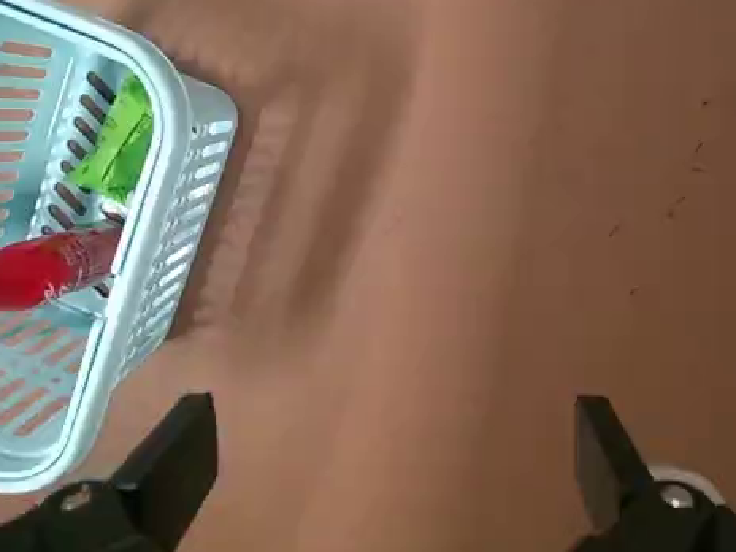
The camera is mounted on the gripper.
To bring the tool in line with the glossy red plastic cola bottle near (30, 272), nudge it left.
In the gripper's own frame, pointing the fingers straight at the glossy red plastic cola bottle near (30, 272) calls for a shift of 28.7 cm left and 4.1 cm down.
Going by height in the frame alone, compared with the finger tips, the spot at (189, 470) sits lower.
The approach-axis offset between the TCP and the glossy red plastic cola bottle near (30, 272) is 28.6 cm.
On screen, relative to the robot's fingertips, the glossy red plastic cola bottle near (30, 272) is higher.
